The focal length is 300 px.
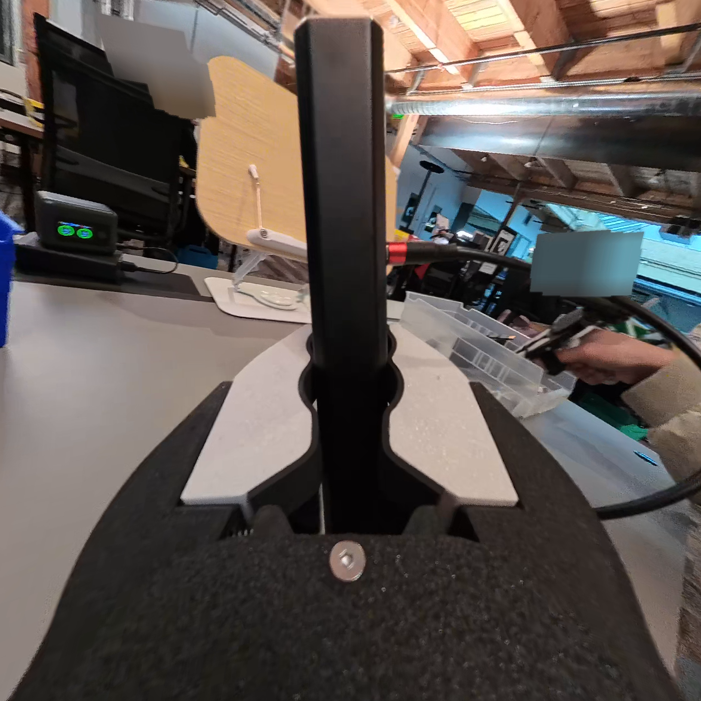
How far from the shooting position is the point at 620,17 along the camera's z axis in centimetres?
300.8

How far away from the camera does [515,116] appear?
3896mm

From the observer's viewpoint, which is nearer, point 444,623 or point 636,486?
point 444,623

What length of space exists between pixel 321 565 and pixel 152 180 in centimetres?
182.6

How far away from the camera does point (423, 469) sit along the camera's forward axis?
0.067 meters

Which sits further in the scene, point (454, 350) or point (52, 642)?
point (454, 350)

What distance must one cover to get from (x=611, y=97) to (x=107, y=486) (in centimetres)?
472.8

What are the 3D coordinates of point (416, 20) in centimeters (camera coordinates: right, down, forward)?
(79.9, -399.1, 366.1)

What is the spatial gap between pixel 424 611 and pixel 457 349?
19.80 inches

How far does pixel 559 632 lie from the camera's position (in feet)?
0.136

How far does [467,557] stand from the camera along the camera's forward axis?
4.9 centimetres

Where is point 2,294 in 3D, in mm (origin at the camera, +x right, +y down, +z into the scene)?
(-267, -43, 233)

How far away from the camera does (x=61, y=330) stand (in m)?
0.298

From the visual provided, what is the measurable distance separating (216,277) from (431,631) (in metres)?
0.621

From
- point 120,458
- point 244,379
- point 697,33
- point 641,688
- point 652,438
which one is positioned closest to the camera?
point 641,688

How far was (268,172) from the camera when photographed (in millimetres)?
417

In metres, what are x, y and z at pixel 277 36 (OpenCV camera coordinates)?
(-1.038, -4.483, 4.324)

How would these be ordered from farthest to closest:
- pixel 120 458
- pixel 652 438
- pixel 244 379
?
1. pixel 652 438
2. pixel 120 458
3. pixel 244 379

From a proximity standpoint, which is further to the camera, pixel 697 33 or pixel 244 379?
pixel 697 33

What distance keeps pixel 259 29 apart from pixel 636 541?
653.8 cm

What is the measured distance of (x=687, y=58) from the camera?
2737mm

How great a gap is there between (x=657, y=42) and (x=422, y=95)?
9.221 feet

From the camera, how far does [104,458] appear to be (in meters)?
0.201
